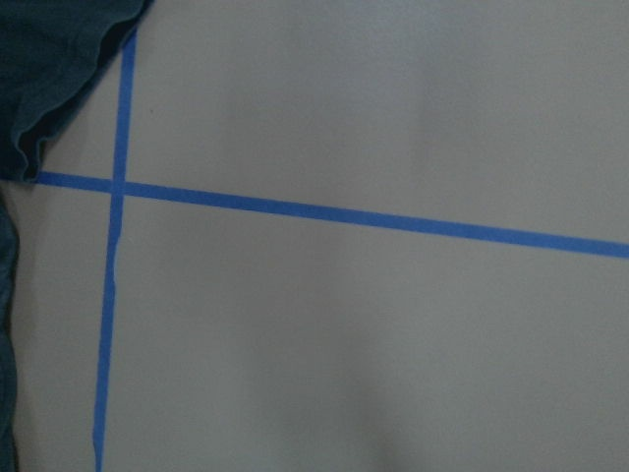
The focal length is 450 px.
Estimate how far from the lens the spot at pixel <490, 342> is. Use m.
0.323 m
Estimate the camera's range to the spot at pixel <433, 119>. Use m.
0.313 m
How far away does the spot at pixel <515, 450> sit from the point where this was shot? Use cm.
32.8 cm
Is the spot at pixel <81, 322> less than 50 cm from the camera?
yes
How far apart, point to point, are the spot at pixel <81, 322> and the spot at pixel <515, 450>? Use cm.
33.6 cm
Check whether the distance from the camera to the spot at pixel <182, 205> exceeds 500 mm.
no
